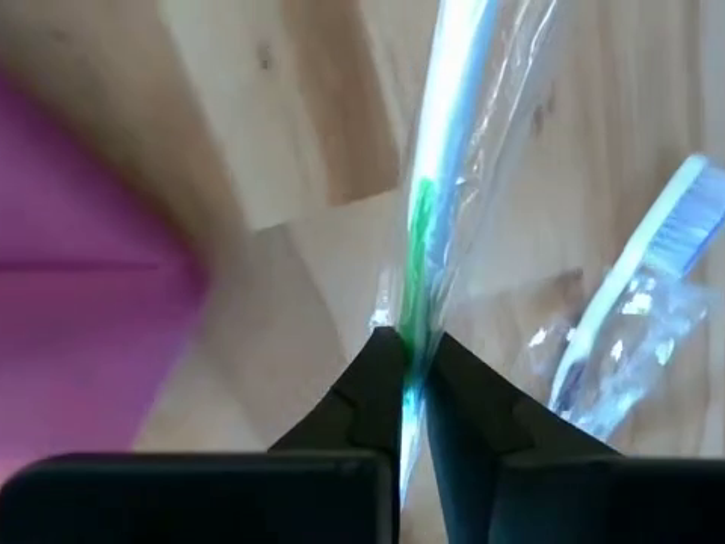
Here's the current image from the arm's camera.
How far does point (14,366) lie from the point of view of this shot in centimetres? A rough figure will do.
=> 12cm
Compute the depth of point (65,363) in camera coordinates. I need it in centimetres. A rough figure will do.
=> 13cm
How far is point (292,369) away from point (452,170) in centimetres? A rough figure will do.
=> 8cm
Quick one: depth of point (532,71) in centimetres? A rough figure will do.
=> 13cm
